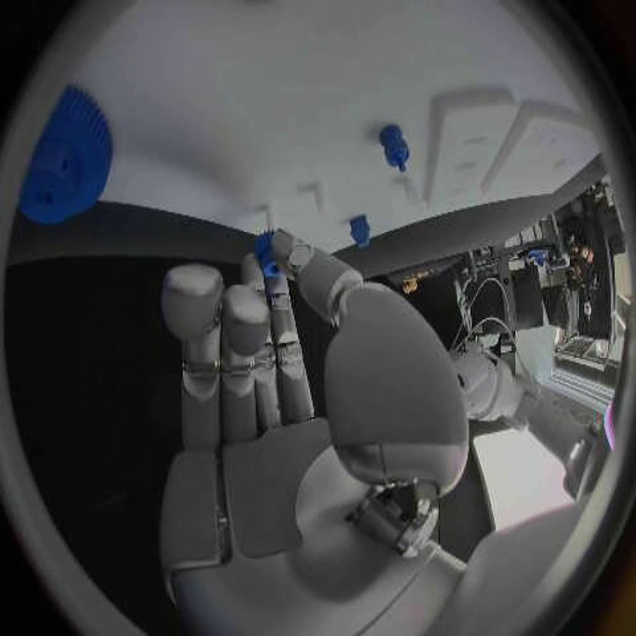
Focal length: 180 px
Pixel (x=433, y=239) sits 29 cm from the camera.
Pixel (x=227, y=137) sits 6 cm from the camera.
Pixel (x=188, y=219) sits 11 cm from the camera.
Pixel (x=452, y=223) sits 22 cm from the camera.
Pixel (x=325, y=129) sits 7 cm from the camera.
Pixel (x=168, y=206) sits 9 cm from the camera.
